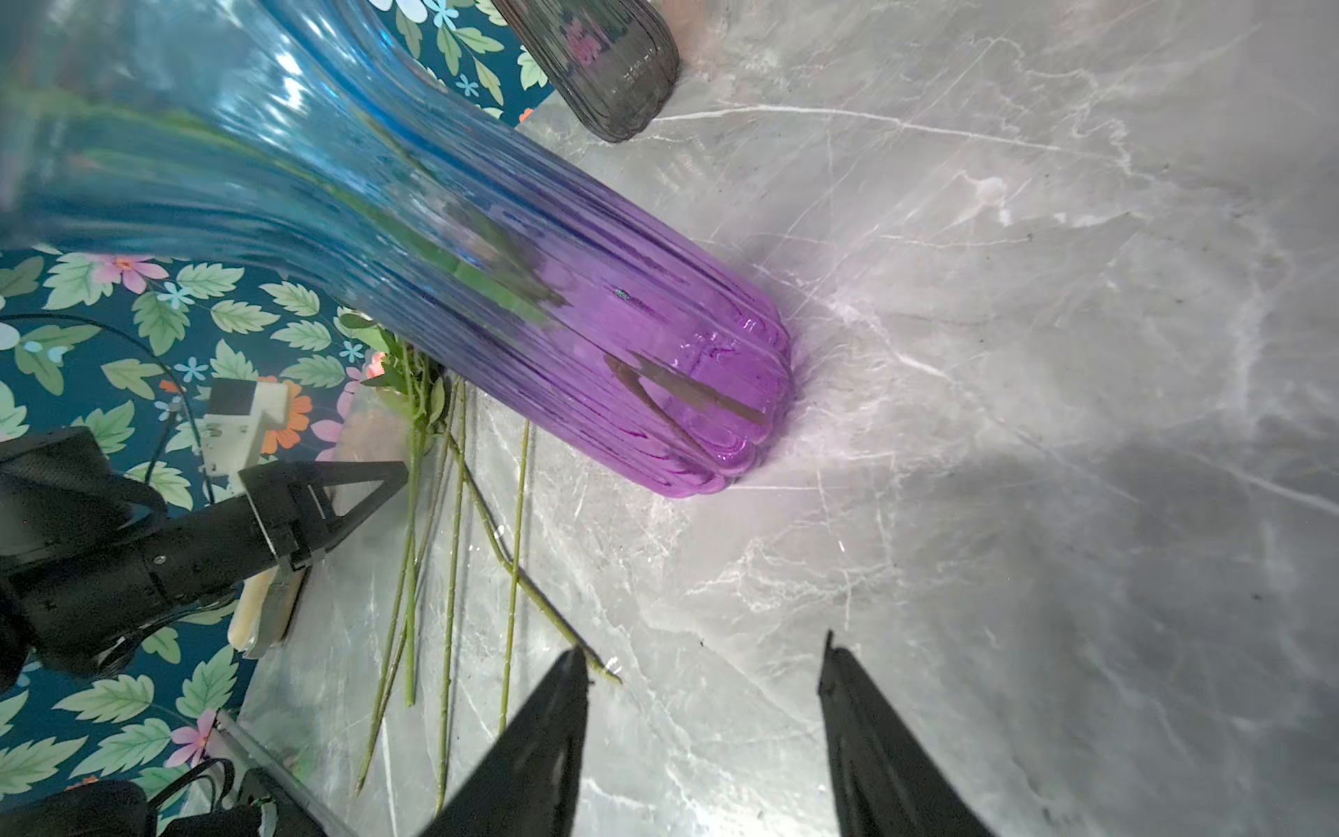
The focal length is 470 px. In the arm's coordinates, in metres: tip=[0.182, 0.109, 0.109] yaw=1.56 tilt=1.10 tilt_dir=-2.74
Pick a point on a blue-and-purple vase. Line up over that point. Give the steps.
Blue-and-purple vase: at (653, 363)
Where the gripper would land: (877, 669)
Error right in the image ≈ -0.032 m
Error up in the image ≈ 0.091 m
Image right, in the arm's axes = (cos(yaw), sin(yaw)) = (cos(1.56), sin(1.56)) = (0.011, 1.000)
Image up, in the arm's axes = (-sin(yaw), cos(yaw)) = (-1.000, 0.011)
Move = error right × image right + error up × image up = -0.032 × (0.011, 1.000) + 0.091 × (-1.000, 0.011) = (-0.091, -0.031) m
Target = tip + move = (0.182, 0.109) + (-0.091, -0.031) = (0.091, 0.078) m
Distance to move = √((-0.091)² + (-0.031)²) = 0.096 m
Already lined up (within 0.02 m)? 0.096 ≥ 0.02, so no
